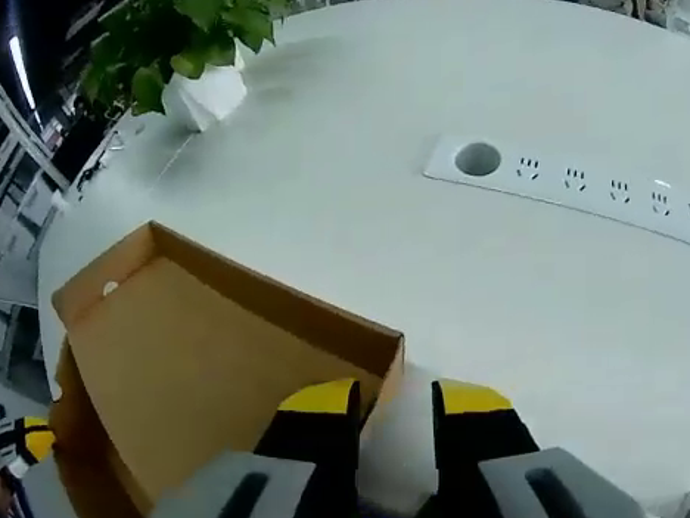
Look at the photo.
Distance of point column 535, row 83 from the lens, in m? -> ~0.262 m
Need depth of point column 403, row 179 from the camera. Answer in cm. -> ~25.9 cm
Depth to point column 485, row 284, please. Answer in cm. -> ~19.0 cm
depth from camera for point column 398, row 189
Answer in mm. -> ~255 mm
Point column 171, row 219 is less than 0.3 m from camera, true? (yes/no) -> No
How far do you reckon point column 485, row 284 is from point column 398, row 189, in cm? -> ~11.1 cm
